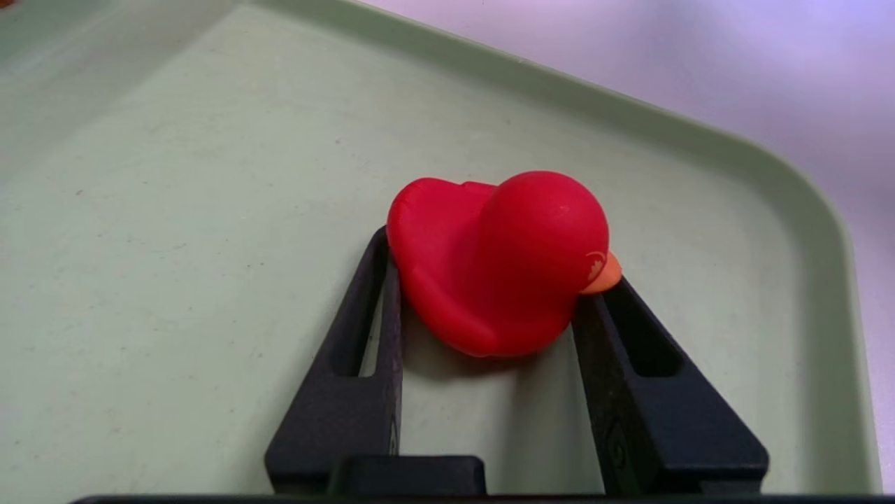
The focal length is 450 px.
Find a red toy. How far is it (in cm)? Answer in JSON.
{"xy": [501, 247], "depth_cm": 9.7}
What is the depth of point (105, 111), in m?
0.142
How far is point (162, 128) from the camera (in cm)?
14.1
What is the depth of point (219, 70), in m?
0.157
